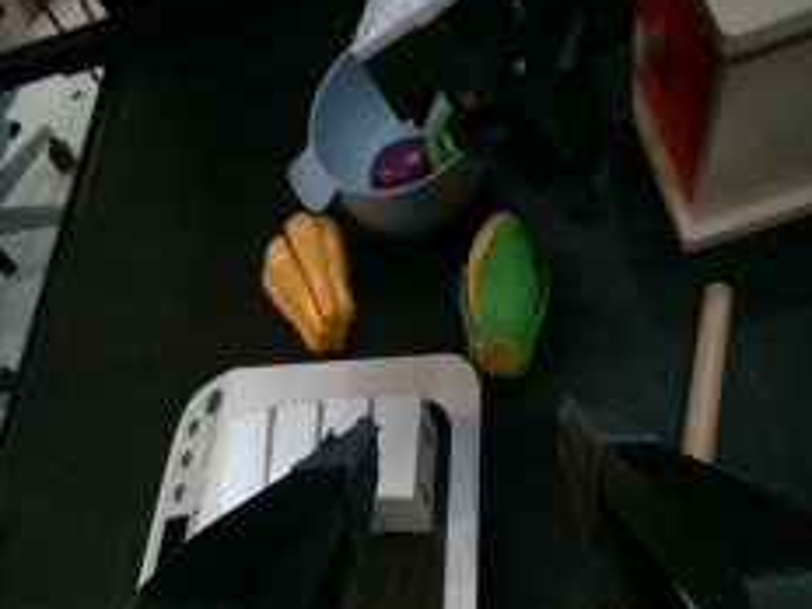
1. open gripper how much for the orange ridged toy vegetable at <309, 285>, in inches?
around 1.8 in
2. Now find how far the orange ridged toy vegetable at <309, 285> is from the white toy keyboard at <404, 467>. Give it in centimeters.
around 11.1 cm
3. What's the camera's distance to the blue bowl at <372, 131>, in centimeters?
around 32.9 cm
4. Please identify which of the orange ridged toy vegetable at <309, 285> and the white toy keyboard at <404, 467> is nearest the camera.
the white toy keyboard
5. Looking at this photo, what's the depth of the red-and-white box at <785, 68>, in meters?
around 0.203 m
